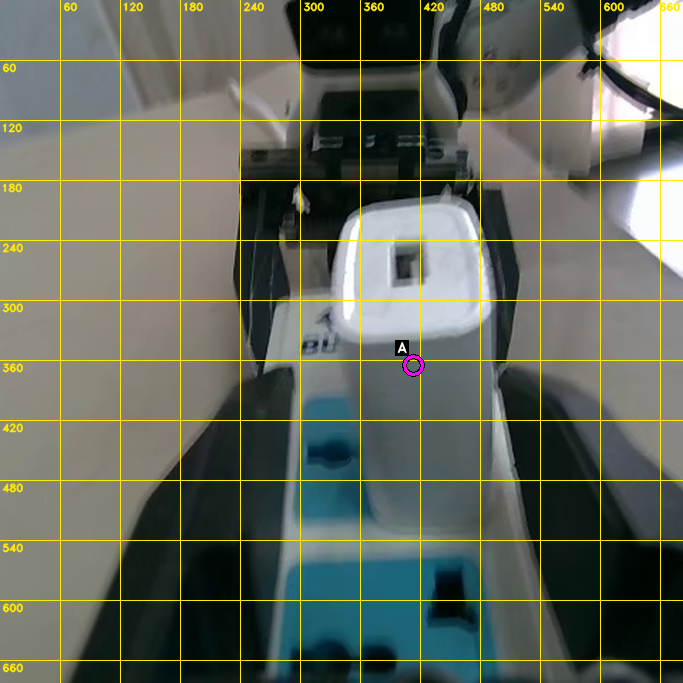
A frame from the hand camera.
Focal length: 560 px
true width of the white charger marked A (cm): 2.4
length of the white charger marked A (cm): 6.4
